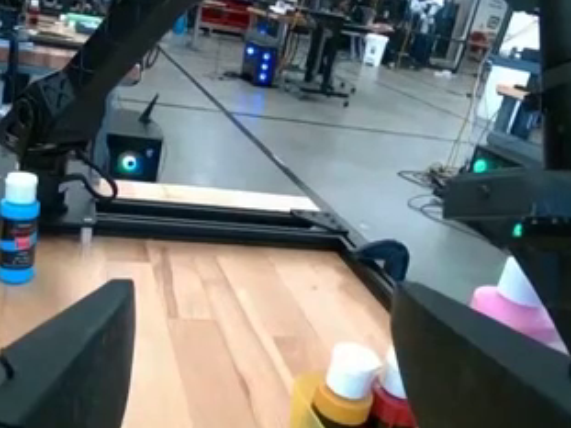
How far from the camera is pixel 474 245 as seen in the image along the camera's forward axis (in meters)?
3.482

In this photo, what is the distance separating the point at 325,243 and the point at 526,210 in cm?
50.4

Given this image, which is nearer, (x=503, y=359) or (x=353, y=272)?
(x=503, y=359)

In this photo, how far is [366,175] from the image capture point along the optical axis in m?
4.334

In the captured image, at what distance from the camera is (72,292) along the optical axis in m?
0.533

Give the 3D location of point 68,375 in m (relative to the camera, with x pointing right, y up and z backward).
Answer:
(-0.026, -0.019, -0.068)

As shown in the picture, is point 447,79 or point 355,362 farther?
point 447,79

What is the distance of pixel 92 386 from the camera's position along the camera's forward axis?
0.077 m

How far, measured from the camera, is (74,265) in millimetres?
581

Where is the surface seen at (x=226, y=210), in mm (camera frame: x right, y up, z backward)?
(-78, 5, -768)

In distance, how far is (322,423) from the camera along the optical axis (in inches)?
14.16

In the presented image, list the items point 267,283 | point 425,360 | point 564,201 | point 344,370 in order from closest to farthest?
point 425,360 < point 564,201 < point 344,370 < point 267,283

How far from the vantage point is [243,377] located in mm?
478

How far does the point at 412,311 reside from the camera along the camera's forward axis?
101mm

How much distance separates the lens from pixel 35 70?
171.8cm

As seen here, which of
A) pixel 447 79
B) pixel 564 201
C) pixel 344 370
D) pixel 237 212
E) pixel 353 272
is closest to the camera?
pixel 564 201

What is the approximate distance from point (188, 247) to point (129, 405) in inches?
11.16

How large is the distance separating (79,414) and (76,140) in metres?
0.569

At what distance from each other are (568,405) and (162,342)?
458 millimetres

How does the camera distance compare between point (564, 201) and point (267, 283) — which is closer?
point (564, 201)

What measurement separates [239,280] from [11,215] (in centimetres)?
24.2

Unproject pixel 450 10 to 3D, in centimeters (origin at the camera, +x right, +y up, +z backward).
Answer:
(153.4, 192.5, -580.2)

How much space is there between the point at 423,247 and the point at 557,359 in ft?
10.818
